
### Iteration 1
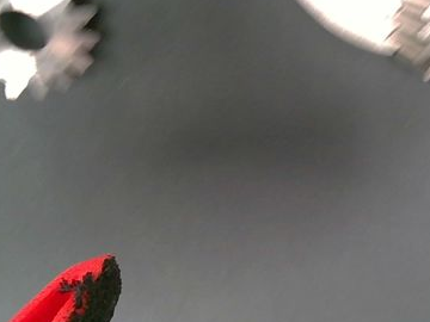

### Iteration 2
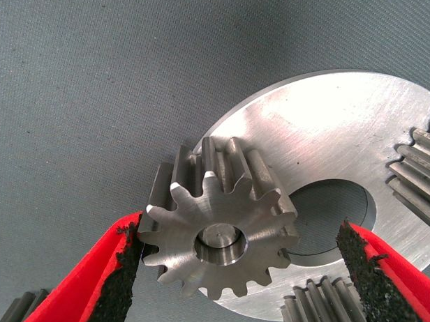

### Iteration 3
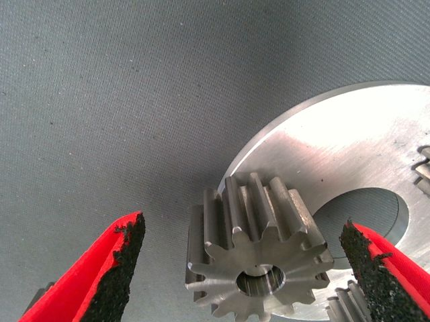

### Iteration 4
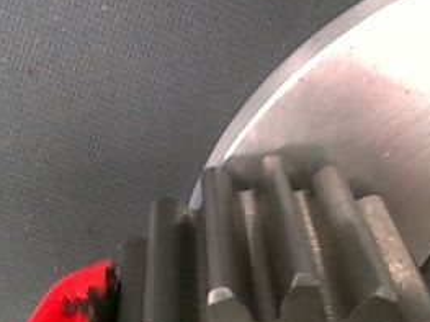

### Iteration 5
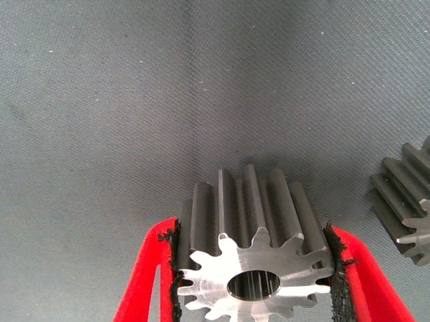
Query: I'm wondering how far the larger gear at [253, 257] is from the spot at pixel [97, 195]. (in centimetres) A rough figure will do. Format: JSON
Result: {"value_cm": 7}
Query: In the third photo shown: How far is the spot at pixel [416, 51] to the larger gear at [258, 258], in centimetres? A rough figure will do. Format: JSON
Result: {"value_cm": 9}
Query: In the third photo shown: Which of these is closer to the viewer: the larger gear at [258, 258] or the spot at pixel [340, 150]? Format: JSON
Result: {"value": "larger gear at [258, 258]"}
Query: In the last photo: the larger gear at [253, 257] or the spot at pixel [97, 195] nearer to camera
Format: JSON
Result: {"value": "larger gear at [253, 257]"}
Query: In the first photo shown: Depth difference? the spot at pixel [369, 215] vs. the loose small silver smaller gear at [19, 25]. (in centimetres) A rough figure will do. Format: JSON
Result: {"value_cm": 8}
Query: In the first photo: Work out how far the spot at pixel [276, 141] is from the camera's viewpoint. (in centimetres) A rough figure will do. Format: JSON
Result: {"value_cm": 21}
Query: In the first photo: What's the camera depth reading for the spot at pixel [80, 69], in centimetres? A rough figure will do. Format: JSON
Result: {"value_cm": 16}
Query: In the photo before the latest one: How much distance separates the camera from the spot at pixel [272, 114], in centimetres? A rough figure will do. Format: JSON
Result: {"value_cm": 10}
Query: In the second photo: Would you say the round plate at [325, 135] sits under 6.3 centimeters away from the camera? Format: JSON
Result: {"value": false}
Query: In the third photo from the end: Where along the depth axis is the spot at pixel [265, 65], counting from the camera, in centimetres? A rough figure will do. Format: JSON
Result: {"value_cm": 9}
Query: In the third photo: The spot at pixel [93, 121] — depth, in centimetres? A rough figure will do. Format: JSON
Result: {"value_cm": 10}
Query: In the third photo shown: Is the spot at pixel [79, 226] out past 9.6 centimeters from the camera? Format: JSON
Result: {"value": true}
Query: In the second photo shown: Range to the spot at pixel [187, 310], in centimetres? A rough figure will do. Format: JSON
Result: {"value_cm": 16}
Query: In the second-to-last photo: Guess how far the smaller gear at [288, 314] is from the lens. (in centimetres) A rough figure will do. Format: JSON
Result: {"value_cm": 7}
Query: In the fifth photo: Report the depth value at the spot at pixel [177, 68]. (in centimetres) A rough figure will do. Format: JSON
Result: {"value_cm": 9}
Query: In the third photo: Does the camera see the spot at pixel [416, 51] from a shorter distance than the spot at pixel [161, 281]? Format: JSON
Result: {"value": true}
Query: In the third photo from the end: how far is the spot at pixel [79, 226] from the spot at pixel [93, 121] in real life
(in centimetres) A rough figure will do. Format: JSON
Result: {"value_cm": 5}
